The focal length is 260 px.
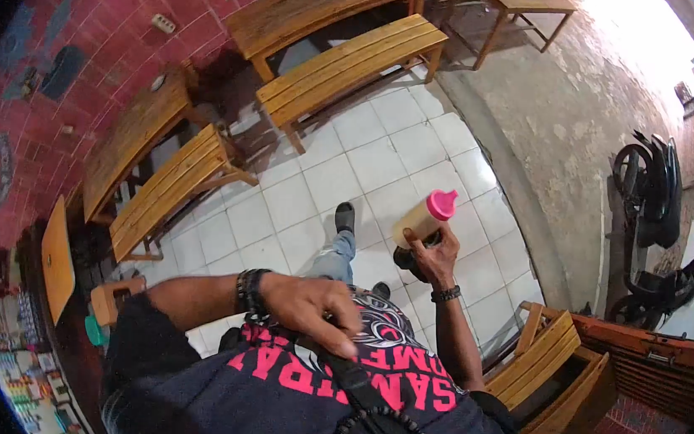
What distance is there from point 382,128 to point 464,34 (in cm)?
110.3

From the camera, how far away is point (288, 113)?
4.004 ft

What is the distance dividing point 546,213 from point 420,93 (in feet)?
4.024

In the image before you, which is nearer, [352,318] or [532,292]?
[352,318]

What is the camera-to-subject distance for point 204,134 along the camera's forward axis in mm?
1211

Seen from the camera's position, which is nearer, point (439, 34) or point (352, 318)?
point (352, 318)

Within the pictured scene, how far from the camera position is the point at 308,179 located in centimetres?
156.8

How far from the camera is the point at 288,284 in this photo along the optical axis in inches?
10.90

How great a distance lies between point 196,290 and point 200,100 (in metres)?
1.733

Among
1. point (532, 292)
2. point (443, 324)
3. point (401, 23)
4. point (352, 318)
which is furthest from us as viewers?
point (532, 292)

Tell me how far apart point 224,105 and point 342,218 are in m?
1.219

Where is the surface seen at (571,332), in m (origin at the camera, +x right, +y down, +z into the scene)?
(1.118, 0.592, 0.822)

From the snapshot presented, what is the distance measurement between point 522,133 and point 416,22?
1.065 meters

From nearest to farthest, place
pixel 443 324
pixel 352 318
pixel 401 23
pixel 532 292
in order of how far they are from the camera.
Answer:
pixel 352 318 < pixel 443 324 < pixel 401 23 < pixel 532 292

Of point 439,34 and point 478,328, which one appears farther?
point 478,328

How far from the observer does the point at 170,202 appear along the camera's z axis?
1.285m

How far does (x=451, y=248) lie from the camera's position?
481 millimetres

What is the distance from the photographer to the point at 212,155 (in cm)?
122.8

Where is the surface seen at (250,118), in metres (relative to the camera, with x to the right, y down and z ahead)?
(-0.739, -0.741, 1.761)

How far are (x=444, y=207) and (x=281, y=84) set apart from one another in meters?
1.098

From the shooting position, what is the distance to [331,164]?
158.5 cm

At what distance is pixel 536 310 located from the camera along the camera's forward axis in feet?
3.350

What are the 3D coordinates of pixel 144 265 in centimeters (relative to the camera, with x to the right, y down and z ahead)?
(-165.1, 40.0, 159.3)
